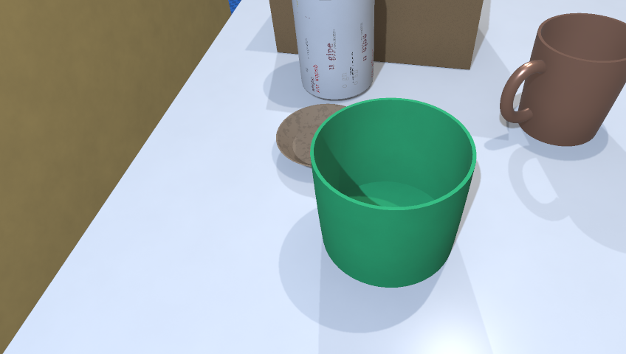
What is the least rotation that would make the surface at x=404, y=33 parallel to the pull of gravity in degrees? About 0 degrees.
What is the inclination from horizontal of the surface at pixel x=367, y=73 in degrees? About 90 degrees.
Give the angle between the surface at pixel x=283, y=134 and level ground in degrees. About 45 degrees.
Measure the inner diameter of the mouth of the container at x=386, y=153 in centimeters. About 9.5 cm.
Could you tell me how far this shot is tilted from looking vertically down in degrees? About 44 degrees.
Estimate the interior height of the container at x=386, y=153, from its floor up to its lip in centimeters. About 8.0 cm.
